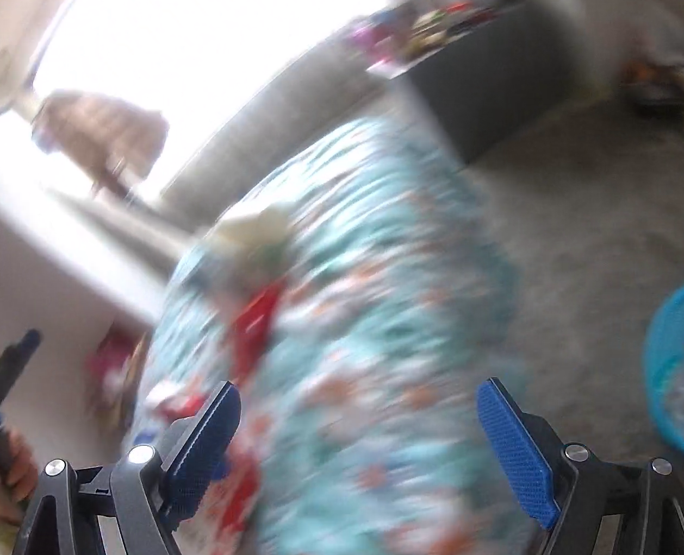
Operator: Point (445,53) is it farther from camera than point (213,165)? Return a boolean.
Robot: false
Operator: Let me know the depth of point (352,73). Reply in plain English.
Robot: It's roughly 208.4 centimetres from the lens.
Operator: Please tell me the depth of point (567,402) as seen from the camera. Reply in plain English.
Robot: Approximately 52.8 centimetres.
